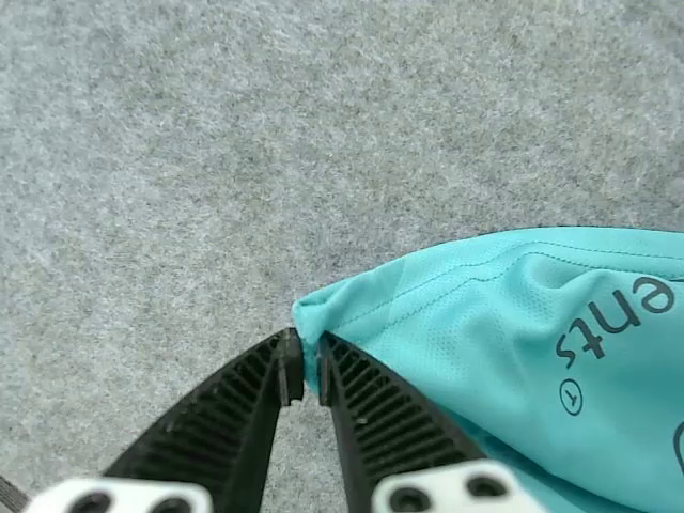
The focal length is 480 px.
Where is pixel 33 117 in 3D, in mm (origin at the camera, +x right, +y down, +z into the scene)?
(-119, -54, 197)

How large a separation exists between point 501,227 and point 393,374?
0.095m

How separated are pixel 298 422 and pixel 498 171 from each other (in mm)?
124

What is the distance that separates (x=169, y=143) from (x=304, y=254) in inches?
2.70

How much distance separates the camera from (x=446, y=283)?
156 millimetres

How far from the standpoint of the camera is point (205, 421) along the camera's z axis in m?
0.093

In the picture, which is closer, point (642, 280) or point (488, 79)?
point (642, 280)

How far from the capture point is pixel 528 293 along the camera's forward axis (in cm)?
15.0

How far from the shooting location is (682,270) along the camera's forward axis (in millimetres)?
147

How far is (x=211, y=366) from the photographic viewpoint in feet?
0.648

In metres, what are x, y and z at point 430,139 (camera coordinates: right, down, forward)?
(0.037, -0.041, 0.181)

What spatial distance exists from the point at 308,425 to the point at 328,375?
0.085 metres

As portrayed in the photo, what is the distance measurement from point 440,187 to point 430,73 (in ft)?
0.137

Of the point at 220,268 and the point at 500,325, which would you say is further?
the point at 220,268

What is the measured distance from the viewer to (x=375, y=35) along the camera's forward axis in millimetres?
180

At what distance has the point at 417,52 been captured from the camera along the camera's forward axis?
7.03 inches

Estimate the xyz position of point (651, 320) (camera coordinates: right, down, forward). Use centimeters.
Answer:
(9.6, 2.1, 14.6)

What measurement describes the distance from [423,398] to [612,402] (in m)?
0.089

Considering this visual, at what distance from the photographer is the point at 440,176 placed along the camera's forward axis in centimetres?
18.1

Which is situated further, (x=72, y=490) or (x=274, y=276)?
(x=274, y=276)

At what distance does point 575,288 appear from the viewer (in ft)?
0.487

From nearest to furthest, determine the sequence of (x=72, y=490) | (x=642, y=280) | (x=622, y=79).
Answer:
(x=72, y=490), (x=642, y=280), (x=622, y=79)

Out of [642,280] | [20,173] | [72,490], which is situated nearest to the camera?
[72,490]
